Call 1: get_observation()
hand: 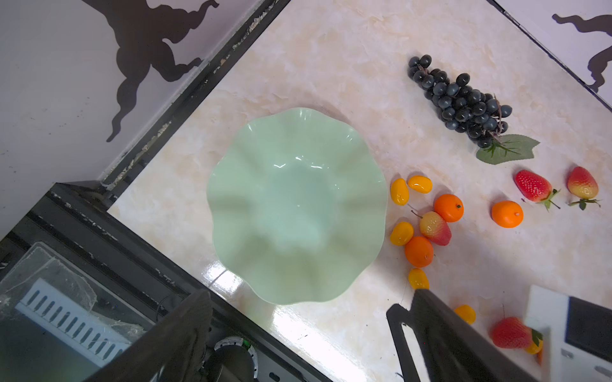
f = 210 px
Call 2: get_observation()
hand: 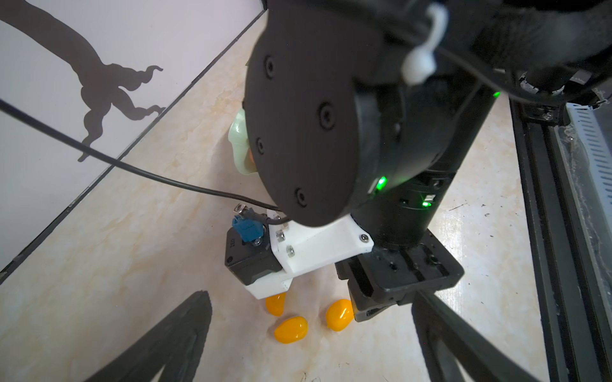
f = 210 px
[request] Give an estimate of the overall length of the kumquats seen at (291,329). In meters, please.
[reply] 0.040 m
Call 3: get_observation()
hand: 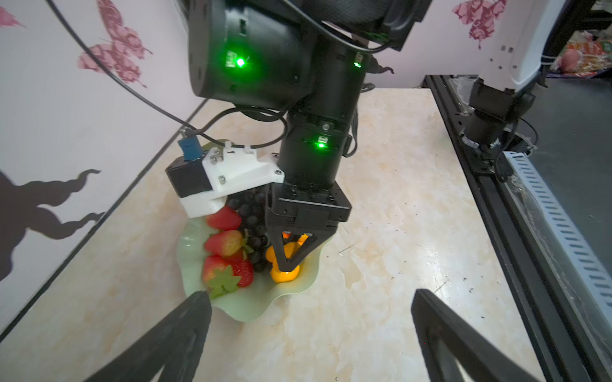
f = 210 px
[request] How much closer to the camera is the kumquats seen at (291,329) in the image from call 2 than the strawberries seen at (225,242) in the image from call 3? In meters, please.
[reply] 0.057 m
